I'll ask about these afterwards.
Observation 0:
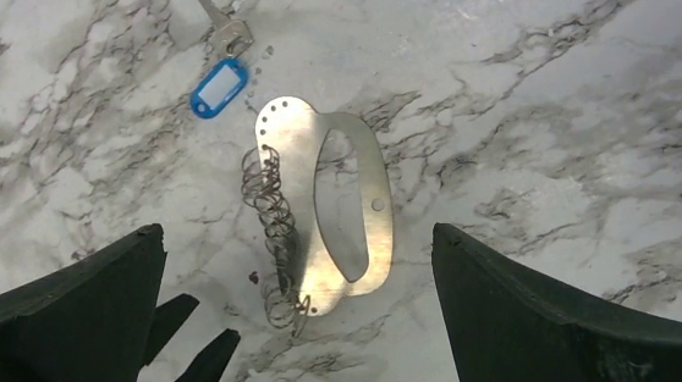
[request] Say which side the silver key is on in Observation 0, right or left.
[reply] left
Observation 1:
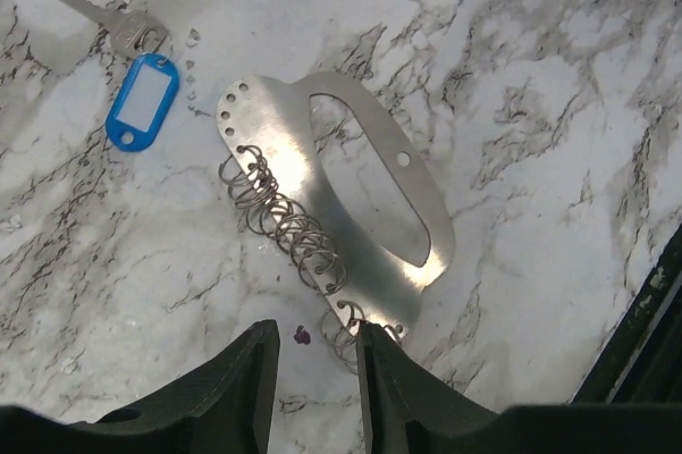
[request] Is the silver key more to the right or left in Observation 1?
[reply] left
